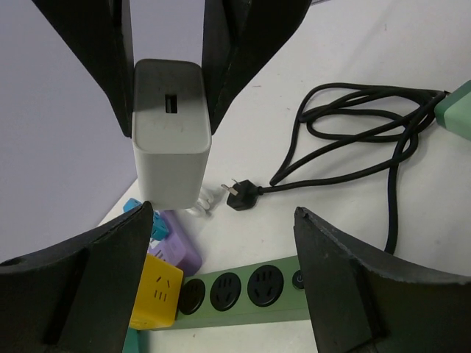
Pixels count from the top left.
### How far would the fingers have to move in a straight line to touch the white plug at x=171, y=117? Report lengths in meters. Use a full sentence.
The white plug at x=171, y=117 sits 0.056 m from the gripper's fingertips.

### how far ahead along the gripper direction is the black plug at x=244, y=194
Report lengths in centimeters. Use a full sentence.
The forward distance from the fingertips along the tool axis to the black plug at x=244, y=194 is 13.0 cm.

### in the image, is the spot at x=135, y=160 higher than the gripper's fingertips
Yep.

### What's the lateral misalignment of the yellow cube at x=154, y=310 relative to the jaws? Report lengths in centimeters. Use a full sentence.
Laterally, the yellow cube at x=154, y=310 lies away from the gripper tips by 7.1 cm left.

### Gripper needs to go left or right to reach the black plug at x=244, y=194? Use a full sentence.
In the photo, the black plug at x=244, y=194 is found to the right of the gripper.

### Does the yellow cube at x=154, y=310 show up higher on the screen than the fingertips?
Nope.

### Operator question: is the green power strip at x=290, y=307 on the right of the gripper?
yep

